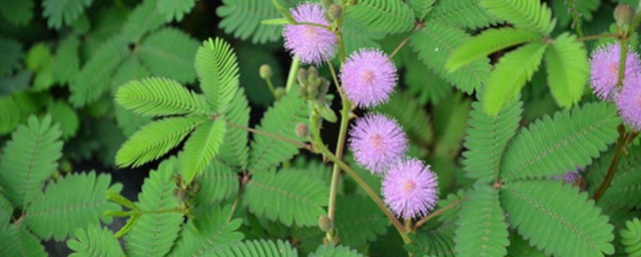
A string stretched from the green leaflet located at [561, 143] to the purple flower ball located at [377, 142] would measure 64 mm.
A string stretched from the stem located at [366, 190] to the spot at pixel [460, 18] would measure 76 mm.
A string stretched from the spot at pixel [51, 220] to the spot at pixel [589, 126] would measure 206 mm.
